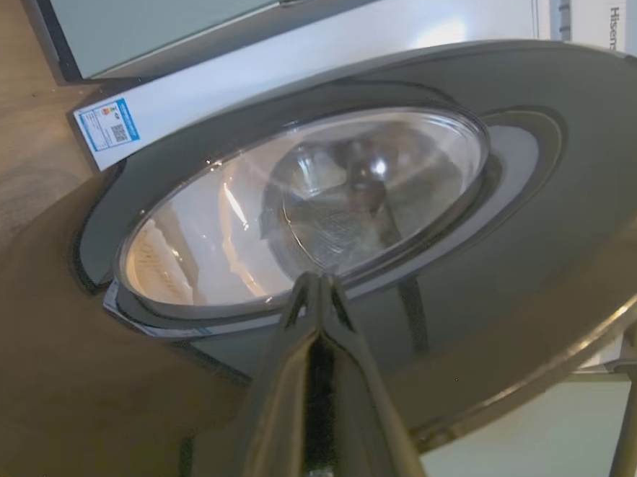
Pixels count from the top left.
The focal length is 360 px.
Prompt: How far is the spot at (618, 43) from where the picture was taken? Tell me briefly.
Response: 38.5 centimeters or so.

Prompt: The spot at (384, 26) is how far from the camera? Tell me briefly.
Response: Depth: 43.7 centimeters.

Prompt: Does the spot at (229, 47) or the spot at (438, 14) sit farther from the camera? Answer in a sentence.
Response: The spot at (229, 47) is more distant.

Prompt: What's the distance to the spot at (375, 0) from the camera position? Answer in a sentence.
Response: That's 43.1 centimeters.

Prompt: Please report the distance between the lens and the spot at (384, 29). Tell me briefly.
Response: 43.8 centimeters.

